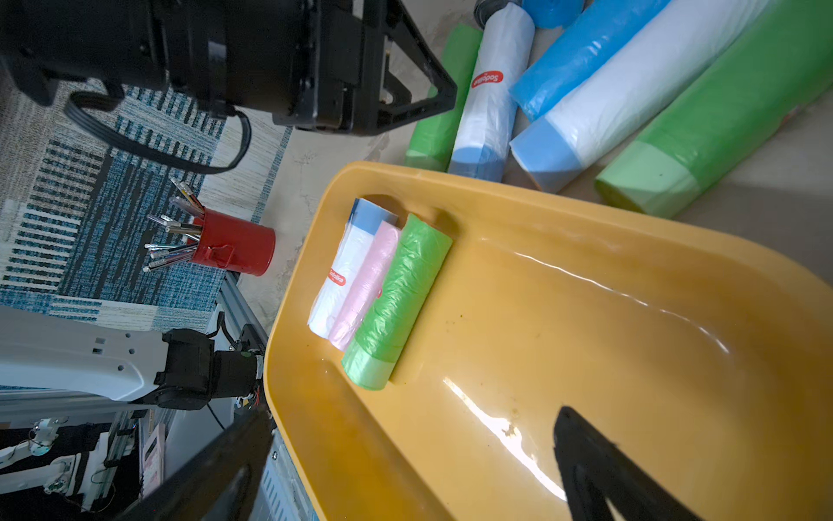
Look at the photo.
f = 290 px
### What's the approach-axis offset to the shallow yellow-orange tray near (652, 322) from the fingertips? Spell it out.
eight centimetres

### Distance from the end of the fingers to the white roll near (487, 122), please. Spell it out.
twenty-two centimetres

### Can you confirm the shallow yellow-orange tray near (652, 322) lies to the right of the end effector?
yes

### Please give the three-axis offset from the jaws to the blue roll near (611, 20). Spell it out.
right: thirteen centimetres, then up: thirteen centimetres, then forward: seventeen centimetres

